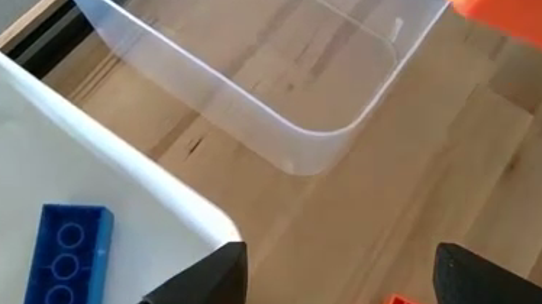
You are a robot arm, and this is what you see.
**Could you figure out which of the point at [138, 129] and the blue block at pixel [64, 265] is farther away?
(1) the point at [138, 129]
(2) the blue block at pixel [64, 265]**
1

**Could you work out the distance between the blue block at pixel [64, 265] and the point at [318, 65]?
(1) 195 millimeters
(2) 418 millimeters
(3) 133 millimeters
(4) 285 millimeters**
1

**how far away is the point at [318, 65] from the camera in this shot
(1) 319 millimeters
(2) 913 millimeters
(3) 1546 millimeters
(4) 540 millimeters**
1

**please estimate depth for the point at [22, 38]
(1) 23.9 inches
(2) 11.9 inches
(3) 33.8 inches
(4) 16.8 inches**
2

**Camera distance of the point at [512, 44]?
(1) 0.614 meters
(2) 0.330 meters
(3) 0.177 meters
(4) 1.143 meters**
2

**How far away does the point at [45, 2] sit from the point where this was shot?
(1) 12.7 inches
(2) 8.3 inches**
1

